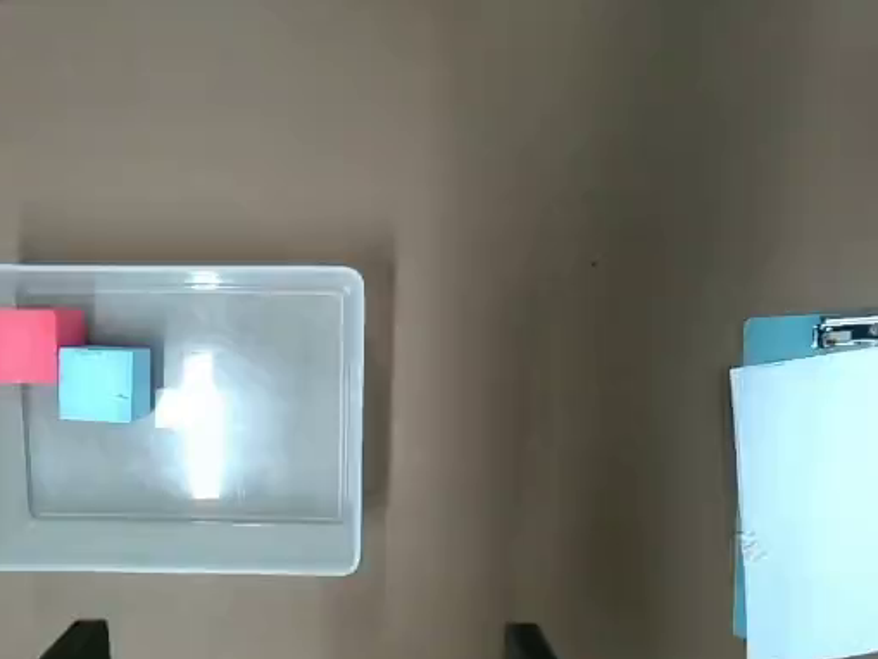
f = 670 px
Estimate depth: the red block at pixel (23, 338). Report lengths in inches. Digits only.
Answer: 21.3
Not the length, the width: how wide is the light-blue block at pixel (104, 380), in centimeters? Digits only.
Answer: 7.3
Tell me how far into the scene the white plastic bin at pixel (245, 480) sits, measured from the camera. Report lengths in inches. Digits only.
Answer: 24.5
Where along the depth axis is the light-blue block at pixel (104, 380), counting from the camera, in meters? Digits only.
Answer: 0.550
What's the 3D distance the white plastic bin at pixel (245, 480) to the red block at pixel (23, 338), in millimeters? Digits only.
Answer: 224
